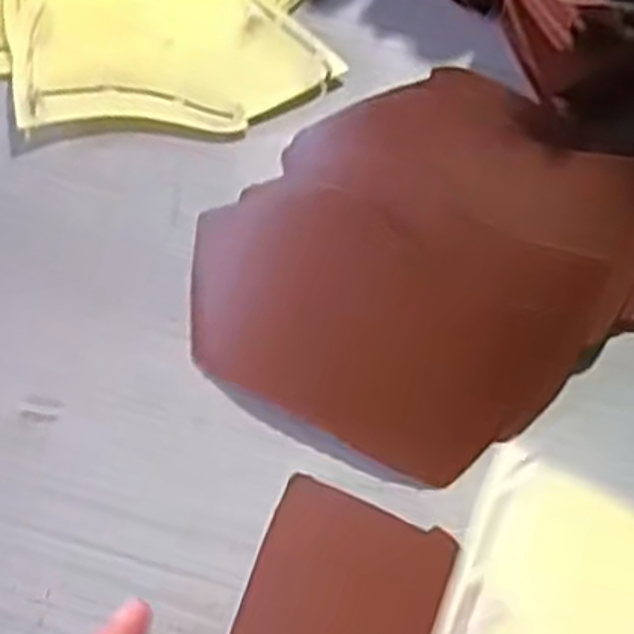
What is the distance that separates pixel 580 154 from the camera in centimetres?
37.2

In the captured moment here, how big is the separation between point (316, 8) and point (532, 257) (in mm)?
172

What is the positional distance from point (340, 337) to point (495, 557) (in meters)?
0.098

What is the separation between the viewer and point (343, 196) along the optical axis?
353 mm

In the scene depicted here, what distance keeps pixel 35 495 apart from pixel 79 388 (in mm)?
43

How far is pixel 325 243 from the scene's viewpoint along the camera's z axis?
1.148ft

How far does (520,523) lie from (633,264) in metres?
0.116

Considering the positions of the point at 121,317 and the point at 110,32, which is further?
the point at 110,32

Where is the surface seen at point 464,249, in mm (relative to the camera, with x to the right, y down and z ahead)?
(52, -24, 343)

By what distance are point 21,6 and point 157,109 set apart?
3.42 inches

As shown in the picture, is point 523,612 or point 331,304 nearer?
point 523,612

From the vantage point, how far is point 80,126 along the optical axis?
0.396 meters

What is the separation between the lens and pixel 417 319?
1.125ft

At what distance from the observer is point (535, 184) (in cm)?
35.5

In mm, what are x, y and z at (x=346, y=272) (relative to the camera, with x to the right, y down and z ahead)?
(10, -16, 348)

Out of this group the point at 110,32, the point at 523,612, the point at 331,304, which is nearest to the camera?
the point at 523,612

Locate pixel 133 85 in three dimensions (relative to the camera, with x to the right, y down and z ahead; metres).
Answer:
(-0.080, -0.099, 0.402)

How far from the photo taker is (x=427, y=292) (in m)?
0.343

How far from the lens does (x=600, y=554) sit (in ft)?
0.923

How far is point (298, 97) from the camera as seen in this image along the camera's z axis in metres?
0.409

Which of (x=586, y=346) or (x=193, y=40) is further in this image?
(x=193, y=40)

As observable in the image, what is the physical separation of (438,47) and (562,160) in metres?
0.098

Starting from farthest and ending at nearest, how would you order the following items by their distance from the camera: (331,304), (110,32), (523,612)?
(110,32)
(331,304)
(523,612)
